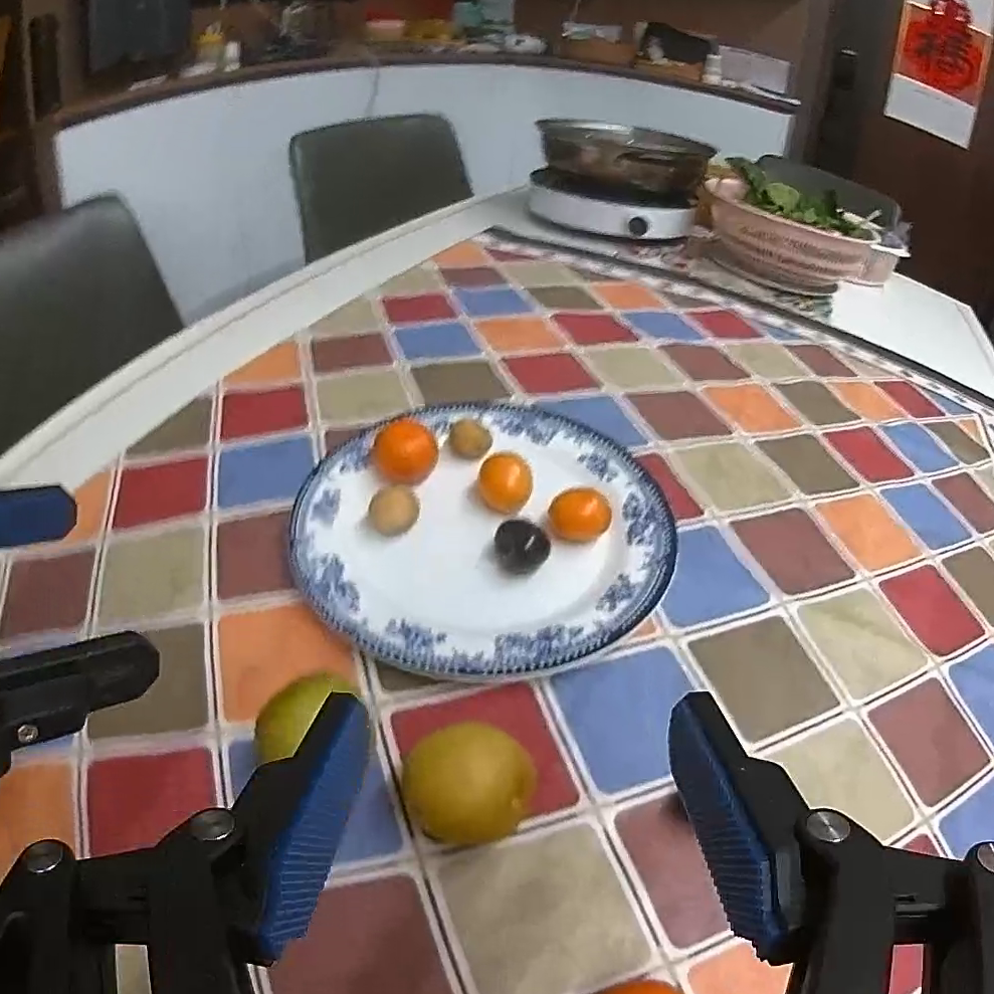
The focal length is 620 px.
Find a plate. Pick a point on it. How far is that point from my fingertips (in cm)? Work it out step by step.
Where the fingertips would meet: at (524, 708), depth ≈ 12.9 cm
Plate: at (428, 600), depth ≈ 31.3 cm
Forward = object depth - fingertip depth = 31.3 - 12.9 = 18.4 cm
Right of the fingertips ≈ -4.7 cm
Down from the fingertips ≈ -0.5 cm
Distance = sqrt(forward^2 + right^2 + down^2) = sqrt(18.4^2 + (-4.7)^2 + (-0.5)^2) = 19.0 cm
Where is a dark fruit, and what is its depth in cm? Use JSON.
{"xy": [518, 541], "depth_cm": 31.9}
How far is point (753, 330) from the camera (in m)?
0.601
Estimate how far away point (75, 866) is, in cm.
6.3
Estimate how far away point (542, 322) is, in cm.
56.1
